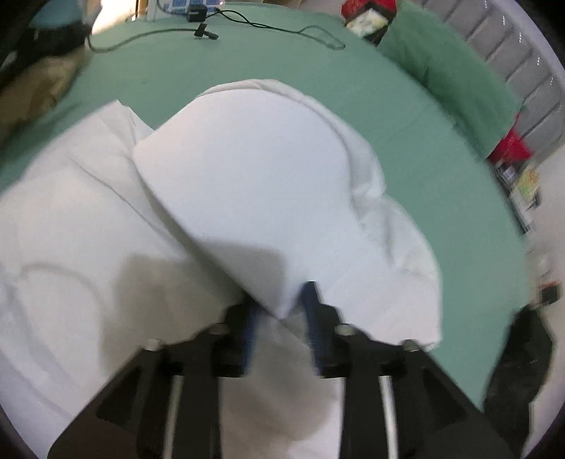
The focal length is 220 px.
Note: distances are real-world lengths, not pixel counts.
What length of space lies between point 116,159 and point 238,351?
6.47 inches

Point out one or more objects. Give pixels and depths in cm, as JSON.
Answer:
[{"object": "white garment", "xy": [106, 226], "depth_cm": 11.2}]

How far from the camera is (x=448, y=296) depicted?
0.631 ft

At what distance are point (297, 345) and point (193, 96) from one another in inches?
9.84

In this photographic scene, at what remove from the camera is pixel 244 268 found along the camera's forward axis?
116 mm

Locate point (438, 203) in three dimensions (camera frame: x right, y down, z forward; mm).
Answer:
(224, -43, 248)

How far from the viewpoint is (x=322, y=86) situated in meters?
0.265

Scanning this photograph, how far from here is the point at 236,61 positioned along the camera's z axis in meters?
0.236

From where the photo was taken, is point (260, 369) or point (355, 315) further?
point (355, 315)

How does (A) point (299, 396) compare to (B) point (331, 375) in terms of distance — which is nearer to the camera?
(B) point (331, 375)

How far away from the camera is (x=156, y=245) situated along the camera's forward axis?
0.384ft

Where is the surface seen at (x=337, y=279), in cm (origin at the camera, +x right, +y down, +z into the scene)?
(3.8, 3.1, 14.1)

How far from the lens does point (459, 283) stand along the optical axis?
0.683 feet

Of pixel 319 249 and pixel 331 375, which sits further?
pixel 319 249

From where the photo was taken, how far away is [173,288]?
0.378 ft

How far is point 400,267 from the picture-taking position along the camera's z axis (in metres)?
0.159

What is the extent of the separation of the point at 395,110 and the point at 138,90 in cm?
42.0

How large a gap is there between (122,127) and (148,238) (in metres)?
0.119
